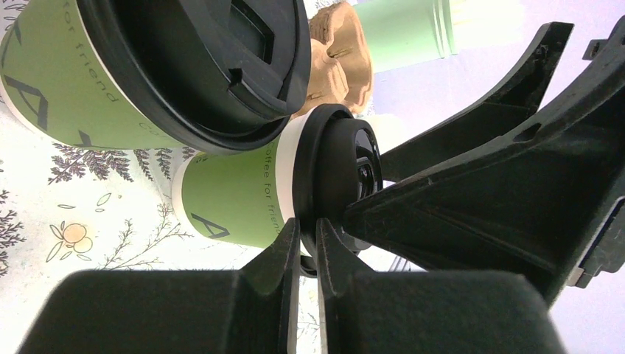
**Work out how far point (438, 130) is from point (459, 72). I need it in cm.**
48.5 cm.

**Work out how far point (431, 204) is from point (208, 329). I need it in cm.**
10.1 cm.

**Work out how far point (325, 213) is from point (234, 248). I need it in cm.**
13.8 cm.

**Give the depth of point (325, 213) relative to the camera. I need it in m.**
0.143 m.

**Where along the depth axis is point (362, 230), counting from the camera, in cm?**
13.9 cm.

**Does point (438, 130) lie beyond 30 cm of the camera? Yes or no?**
No.

